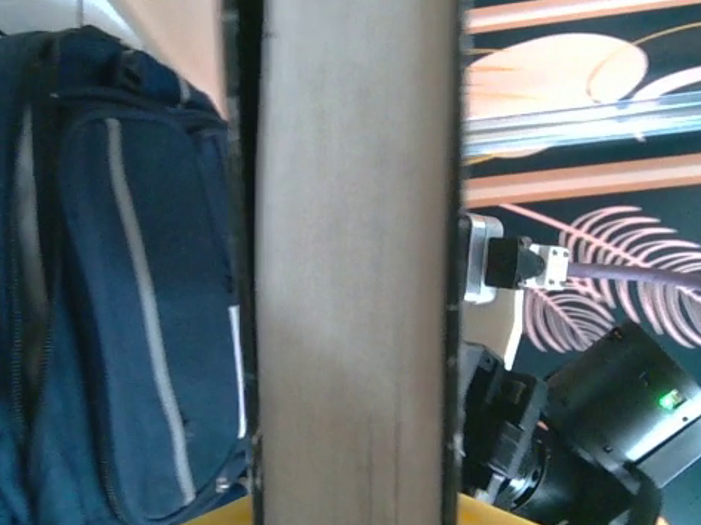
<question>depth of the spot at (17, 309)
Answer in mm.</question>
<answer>216 millimeters from the camera.</answer>
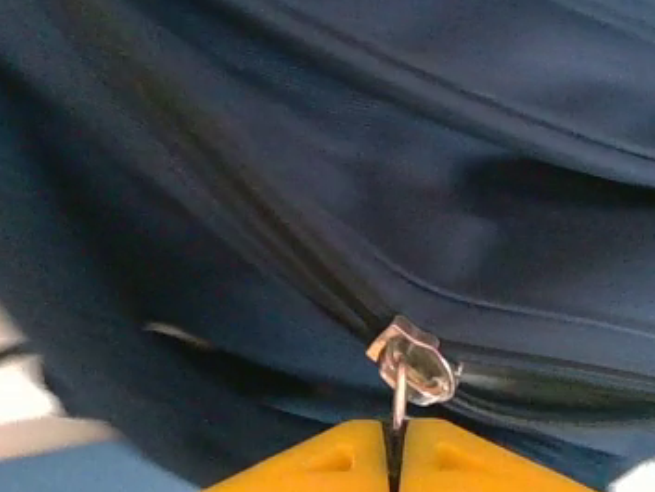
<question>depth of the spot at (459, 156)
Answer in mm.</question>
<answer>178 millimeters from the camera.</answer>
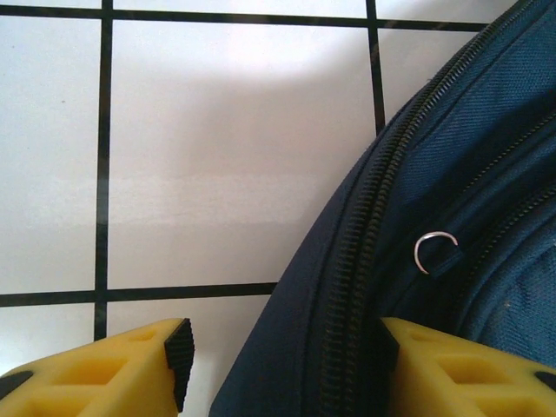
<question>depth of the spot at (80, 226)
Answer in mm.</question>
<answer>113 millimeters from the camera.</answer>
